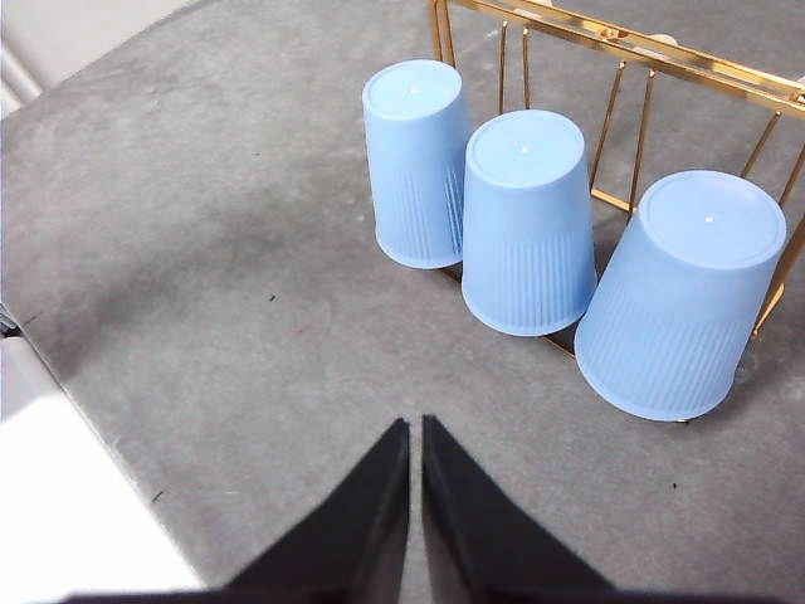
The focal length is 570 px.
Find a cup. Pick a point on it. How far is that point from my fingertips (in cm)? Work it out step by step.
Where the fingertips would meet: at (416, 436), depth ≈ 12.3 cm
Cup: at (663, 332), depth ≈ 23.2 cm
Forward = object depth - fingertip depth = 23.2 - 12.3 = 10.9 cm
Right of the fingertips ≈ 10.1 cm
Down from the fingertips ≈ -1.6 cm
Distance = sqrt(forward^2 + right^2 + down^2) = sqrt(10.9^2 + 10.1^2 + (-1.6)^2) = 14.9 cm
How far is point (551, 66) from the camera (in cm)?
53.8
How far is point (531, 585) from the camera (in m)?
0.067
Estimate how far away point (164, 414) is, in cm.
40.1
